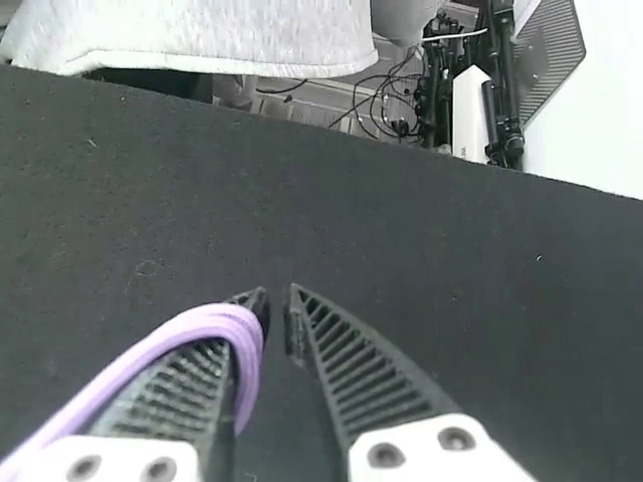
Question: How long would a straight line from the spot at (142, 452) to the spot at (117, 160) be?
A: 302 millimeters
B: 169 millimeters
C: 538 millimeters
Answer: B

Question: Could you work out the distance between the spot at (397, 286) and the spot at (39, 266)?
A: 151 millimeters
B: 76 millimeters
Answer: A

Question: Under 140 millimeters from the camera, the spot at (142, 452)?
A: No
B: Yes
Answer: B

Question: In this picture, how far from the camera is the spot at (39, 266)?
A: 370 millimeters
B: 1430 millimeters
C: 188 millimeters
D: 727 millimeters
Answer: C

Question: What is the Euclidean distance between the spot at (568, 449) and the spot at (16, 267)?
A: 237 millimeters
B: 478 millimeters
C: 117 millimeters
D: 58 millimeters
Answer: A

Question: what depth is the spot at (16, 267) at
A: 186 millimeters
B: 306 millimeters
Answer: A

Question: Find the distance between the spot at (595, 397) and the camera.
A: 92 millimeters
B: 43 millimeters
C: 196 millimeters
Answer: C

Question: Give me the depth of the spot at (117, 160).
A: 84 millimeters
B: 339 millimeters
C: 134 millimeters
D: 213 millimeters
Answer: D

